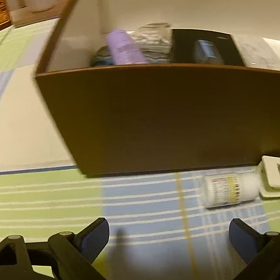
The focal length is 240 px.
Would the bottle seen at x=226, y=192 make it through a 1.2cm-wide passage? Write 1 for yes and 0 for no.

0

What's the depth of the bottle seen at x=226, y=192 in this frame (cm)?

18.7cm.

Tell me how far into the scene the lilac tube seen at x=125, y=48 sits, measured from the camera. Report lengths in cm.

23.0cm.

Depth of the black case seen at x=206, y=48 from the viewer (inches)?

9.4in.

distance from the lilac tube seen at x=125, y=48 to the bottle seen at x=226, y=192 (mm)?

180mm.

